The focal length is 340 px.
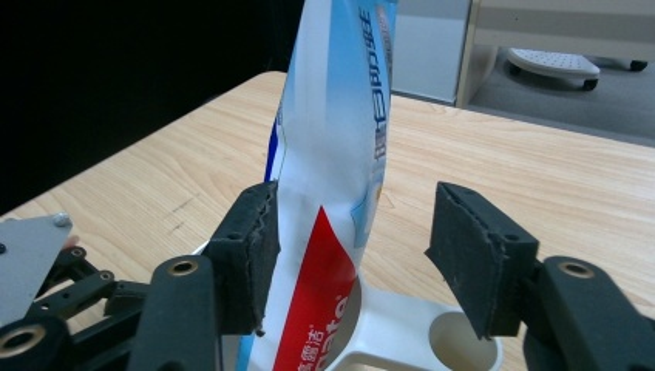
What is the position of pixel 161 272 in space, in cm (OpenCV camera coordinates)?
(-3.1, 1.7, 6.3)

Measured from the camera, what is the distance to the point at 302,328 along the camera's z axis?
119mm

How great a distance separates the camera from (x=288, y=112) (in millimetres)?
85

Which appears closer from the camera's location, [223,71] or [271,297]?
[271,297]

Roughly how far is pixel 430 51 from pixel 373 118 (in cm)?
141.9

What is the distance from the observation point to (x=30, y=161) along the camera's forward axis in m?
1.040

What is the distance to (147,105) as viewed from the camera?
1.306m

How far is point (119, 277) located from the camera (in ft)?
0.838

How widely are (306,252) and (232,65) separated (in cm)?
165.2

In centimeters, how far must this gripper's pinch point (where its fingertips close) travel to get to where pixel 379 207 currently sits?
17.5

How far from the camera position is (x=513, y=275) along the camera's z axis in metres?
0.068

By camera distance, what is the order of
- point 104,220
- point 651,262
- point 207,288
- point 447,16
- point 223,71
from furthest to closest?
point 223,71
point 447,16
point 104,220
point 651,262
point 207,288

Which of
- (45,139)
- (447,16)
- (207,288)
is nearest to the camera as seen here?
(207,288)

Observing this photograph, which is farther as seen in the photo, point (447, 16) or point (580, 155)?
point (447, 16)

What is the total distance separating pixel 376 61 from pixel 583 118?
1.631 metres

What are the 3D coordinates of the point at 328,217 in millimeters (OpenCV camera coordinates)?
(0, 9, 94)

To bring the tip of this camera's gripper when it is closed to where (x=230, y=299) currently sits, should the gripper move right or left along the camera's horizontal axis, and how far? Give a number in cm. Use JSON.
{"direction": "left", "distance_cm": 2.9}

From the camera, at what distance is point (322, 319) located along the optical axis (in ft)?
0.385

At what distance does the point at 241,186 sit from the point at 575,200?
0.289 meters

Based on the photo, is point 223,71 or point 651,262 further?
point 223,71

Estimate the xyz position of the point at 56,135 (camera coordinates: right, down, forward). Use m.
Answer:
(-0.873, -0.161, 1.075)

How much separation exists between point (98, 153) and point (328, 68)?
1.406 m

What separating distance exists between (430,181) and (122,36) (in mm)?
1258

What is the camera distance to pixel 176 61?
134.0 centimetres

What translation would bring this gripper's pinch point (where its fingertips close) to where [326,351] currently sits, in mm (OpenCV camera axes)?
(-9, 55, 11)

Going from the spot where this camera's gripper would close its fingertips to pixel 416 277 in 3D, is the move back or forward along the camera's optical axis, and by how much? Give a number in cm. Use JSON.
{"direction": "forward", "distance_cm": 11.7}

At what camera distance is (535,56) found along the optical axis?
1.560m
